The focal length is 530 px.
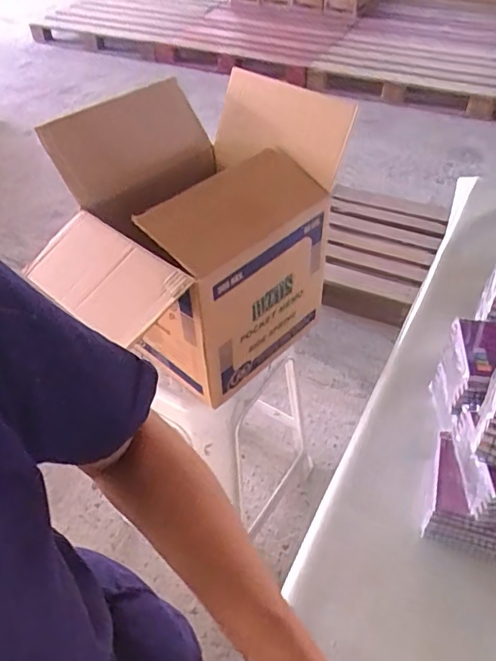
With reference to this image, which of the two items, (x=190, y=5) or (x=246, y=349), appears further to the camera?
(x=190, y=5)

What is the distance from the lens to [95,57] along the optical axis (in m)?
2.428

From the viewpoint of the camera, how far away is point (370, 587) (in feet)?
1.561

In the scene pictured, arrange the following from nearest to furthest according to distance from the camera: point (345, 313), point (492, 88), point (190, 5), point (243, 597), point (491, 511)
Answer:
point (243, 597) < point (491, 511) < point (345, 313) < point (492, 88) < point (190, 5)

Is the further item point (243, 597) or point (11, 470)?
point (243, 597)

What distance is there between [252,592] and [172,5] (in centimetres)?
271.7

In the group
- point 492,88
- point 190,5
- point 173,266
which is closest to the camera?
point 173,266

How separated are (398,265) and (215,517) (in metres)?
1.490

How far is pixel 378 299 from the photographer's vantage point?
166.3 centimetres

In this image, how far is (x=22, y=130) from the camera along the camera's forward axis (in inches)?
87.80

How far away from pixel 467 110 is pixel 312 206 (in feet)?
5.307

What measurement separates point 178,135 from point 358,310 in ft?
3.194

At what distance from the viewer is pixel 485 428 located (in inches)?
16.04

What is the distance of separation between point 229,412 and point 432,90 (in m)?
1.717

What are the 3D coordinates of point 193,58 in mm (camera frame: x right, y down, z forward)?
(-257, -1292, 2515)

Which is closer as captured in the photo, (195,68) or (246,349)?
(246,349)

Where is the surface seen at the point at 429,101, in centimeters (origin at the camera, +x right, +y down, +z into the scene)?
(72.4, -91.5, 211.7)

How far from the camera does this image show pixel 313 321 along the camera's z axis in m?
0.983

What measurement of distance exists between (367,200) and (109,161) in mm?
1182

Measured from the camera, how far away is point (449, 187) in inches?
81.28

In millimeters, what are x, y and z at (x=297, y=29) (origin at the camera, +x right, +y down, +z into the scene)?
(206, -1251, 2196)

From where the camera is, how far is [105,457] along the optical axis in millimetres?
364

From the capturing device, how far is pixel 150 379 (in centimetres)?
36.8
